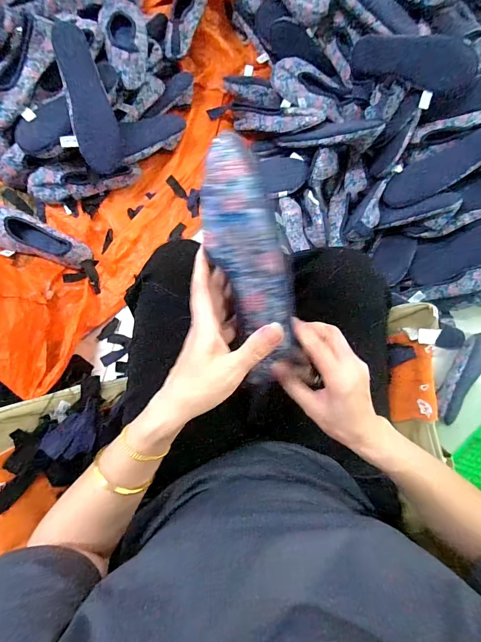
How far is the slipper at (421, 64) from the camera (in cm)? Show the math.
Edge pixels: (350, 64), (477, 64)
True size across the view ≈ 29.6 cm
Size in the image = 477 − 350 = 127 px
Focal length ≈ 340 px
Distance from the camera = focal length × true size ÷ size in the image = 340 × 29.6 ÷ 127 = 79.2 cm
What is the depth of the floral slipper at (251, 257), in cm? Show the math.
Edge pixels: (219, 133), (295, 366)
True size across the view ≈ 22.3 cm
Size in the image = √((295 − 219)² + (366 − 133)²) = 245 px
Distance from the camera = focal length × true size ÷ size in the image = 340 × 22.3 ÷ 245 = 30.9 cm
